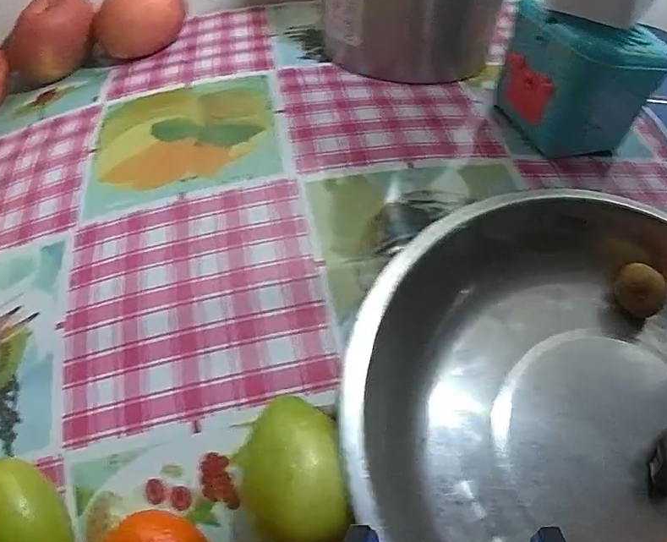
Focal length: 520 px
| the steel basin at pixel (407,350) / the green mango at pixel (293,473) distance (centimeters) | 6.9 |
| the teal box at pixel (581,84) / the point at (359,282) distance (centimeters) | 16.2 |
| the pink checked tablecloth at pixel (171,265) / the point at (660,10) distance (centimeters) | 58.2 |
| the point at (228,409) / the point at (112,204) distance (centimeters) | 14.4 |
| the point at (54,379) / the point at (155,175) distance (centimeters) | 12.4 |
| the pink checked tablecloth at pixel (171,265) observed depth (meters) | 0.241 |
